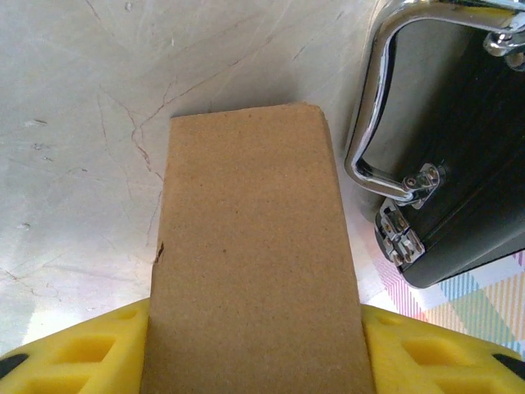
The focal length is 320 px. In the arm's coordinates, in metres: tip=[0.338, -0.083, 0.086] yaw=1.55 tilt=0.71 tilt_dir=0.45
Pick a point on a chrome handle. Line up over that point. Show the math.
Chrome handle: at (370, 124)
Where the gripper would land: (194, 143)
Error right in the image ≈ 0.070 m
Error up in the image ≈ -0.003 m
Image right, in the arm's axes = (cos(yaw), sin(yaw)) = (cos(1.55), sin(1.55)) = (0.021, 1.000)
Image up, in the arm's axes = (-sin(yaw), cos(yaw)) = (-1.000, 0.021)
Move = error right × image right + error up × image up = 0.070 × (0.021, 1.000) + (-0.003) × (-1.000, 0.021) = (0.004, 0.070) m
Target = tip + move = (0.338, -0.083) + (0.004, 0.070) = (0.342, -0.013) m
Distance to move = √(0.004² + 0.070²) = 0.070 m
Lined up before moving (within 0.02 m)? 0.070 ≥ 0.02, so no
